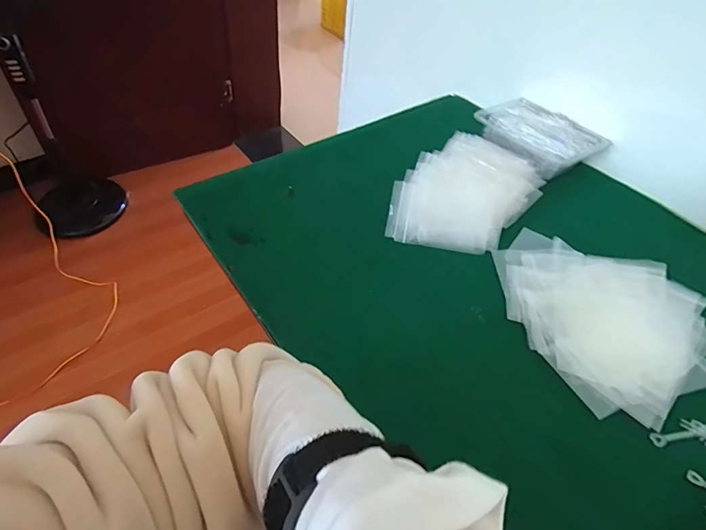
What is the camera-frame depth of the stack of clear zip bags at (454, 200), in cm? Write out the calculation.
Opposite edges: (392, 192), (542, 193)
True size parallel to the image plane ≈ 22.0 cm
Size in pixels = sqrt((542 - 392)^2 + (193 - 192)^2) = 150 px
Focal length ≈ 420 px
Depth = focal length * true size / size in pixels = 420 * 22.0 / 150 = 61.6 cm
